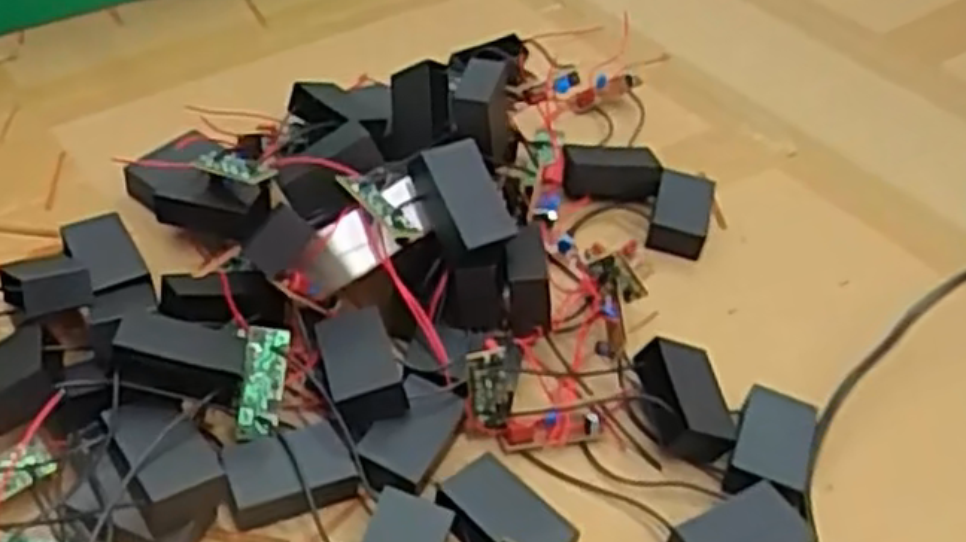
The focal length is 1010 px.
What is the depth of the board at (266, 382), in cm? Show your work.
Edge pixels: (268, 328), (255, 437)
True size ≈ 4.4 cm
Size in the image = sqrt((268 - 255)^2 + (437 - 328)^2) = 110 px
Depth = focal length * true size / size in the image = 1010 * 4.4 / 110 = 40.4 cm
